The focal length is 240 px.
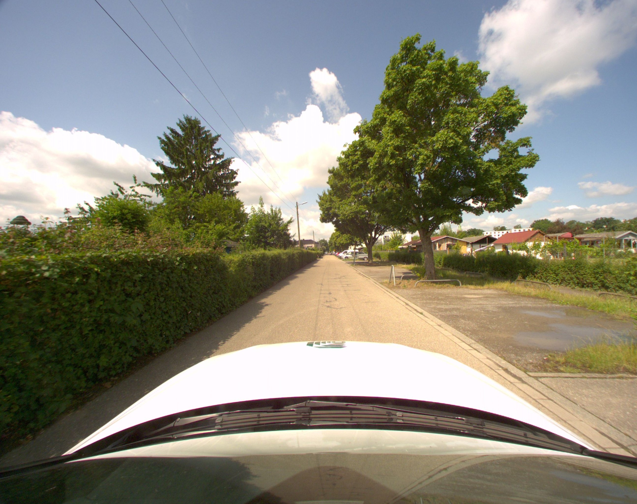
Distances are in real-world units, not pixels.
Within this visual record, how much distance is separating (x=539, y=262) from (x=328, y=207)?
1586 centimetres

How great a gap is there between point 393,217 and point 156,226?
11.3m

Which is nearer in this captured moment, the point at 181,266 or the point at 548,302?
the point at 181,266

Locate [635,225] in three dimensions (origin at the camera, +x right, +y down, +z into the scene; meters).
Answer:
(35.99, -2.84, 27.41)

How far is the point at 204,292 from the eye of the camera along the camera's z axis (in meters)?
5.14

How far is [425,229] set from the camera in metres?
10.2

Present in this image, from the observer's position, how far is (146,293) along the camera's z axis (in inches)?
139

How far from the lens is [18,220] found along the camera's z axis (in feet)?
29.2

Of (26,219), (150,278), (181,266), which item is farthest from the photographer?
(26,219)

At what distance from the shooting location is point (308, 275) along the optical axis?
49.4ft

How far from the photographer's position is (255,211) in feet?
73.9

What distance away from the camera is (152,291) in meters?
3.73

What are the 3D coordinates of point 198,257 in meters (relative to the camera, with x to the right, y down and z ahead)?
(-2.59, 0.14, 4.97)

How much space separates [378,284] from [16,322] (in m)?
10.3

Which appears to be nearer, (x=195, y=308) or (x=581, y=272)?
(x=195, y=308)

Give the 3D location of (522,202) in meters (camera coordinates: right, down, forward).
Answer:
(8.94, -2.10, 10.67)

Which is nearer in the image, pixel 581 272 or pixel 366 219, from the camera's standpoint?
pixel 581 272

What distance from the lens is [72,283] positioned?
8.29 ft

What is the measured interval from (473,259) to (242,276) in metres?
14.1

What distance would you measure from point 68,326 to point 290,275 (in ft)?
41.1

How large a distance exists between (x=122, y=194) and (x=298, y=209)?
667 inches

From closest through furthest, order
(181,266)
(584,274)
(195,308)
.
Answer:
1. (181,266)
2. (195,308)
3. (584,274)

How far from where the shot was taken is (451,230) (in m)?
60.4
